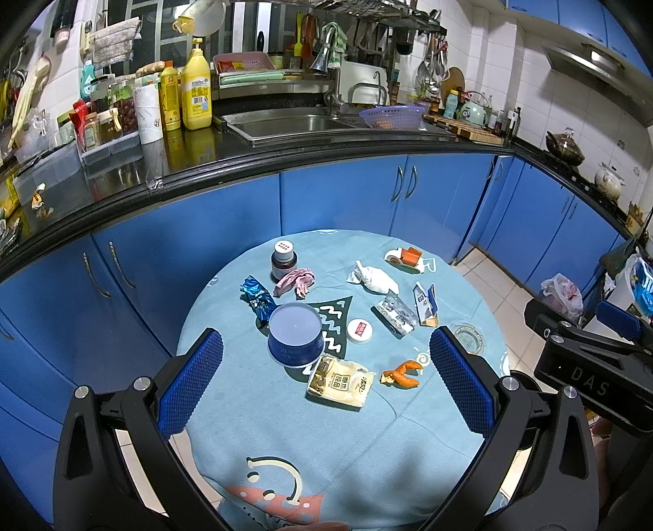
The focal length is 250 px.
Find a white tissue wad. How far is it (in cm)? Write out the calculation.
Position in the image: (374, 278)
Edges: (353, 270), (398, 289)
Apparent size = sqrt((398 - 353)^2 + (289 - 270)^2) = 49 px
Real size ≈ 8.7 cm
Distance from the camera = focal length * real size / apparent size = 250 * 8.7 / 49 = 44.4 cm
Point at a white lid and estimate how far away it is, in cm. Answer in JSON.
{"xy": [359, 330], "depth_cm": 36.6}
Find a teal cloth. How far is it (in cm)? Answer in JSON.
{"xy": [253, 413], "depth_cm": 27.1}
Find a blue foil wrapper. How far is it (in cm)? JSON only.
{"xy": [257, 300], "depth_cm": 38.3}
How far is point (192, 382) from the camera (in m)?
0.079
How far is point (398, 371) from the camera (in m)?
0.317
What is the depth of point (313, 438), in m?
0.254
